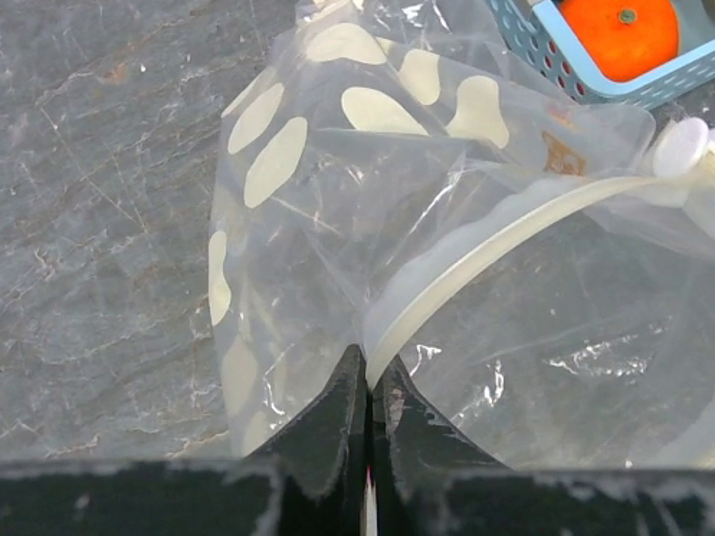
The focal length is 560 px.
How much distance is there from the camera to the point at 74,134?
0.395 m

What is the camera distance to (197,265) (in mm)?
364

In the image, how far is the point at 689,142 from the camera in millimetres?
88

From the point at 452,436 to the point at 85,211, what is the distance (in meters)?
0.359

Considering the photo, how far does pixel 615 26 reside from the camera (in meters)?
0.306

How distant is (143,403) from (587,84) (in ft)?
1.017

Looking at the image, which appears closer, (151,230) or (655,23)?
(655,23)

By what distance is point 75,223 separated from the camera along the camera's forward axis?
0.380 meters

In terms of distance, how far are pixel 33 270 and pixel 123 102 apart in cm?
12.9

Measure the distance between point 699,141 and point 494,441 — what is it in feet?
0.836

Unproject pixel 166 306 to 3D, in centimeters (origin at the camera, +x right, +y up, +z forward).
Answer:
(-12.1, -2.5, 36.0)

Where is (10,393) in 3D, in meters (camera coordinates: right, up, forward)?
(-0.220, -0.079, 0.359)

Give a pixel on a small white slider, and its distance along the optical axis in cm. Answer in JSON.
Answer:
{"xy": [682, 147], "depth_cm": 8.9}

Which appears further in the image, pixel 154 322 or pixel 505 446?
pixel 154 322

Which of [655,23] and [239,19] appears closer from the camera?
[655,23]

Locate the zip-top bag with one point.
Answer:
(386, 184)

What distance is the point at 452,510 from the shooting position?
0.104ft

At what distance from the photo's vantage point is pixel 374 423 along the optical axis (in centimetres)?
9.8

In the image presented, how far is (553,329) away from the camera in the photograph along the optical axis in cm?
21.4
